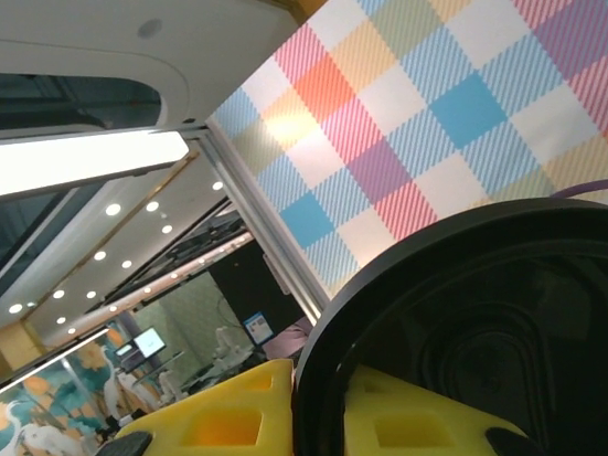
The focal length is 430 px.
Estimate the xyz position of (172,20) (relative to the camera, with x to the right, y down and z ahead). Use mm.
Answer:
(-704, -1114, 2303)

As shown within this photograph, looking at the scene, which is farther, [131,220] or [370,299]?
[131,220]

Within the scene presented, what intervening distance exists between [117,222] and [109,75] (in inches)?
86.19

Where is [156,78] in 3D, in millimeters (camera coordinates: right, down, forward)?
(-925, -934, 2700)

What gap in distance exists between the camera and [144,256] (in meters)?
4.255

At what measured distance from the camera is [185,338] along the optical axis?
3.873 m

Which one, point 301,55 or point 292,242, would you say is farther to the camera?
point 292,242

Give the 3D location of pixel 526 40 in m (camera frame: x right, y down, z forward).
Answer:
(0.309, -0.260, 0.587)

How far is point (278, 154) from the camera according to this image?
79.8 centimetres

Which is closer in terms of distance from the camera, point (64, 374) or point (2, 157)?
point (2, 157)

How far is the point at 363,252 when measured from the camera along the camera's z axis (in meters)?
0.778

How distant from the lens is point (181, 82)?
2913mm

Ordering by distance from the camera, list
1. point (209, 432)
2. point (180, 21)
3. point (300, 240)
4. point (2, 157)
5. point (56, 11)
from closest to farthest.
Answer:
point (209, 432)
point (2, 157)
point (300, 240)
point (56, 11)
point (180, 21)

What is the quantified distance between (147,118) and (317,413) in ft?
12.221

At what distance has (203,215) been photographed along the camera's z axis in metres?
4.422

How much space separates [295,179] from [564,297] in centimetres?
72.0

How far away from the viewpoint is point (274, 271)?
0.970 metres

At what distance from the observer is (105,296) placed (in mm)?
4086

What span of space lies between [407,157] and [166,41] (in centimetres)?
217.9

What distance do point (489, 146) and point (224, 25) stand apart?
2412 millimetres

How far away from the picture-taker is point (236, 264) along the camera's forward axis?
97.0cm

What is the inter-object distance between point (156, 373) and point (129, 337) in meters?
0.380

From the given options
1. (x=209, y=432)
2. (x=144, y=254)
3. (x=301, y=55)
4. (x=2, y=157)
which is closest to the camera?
(x=209, y=432)
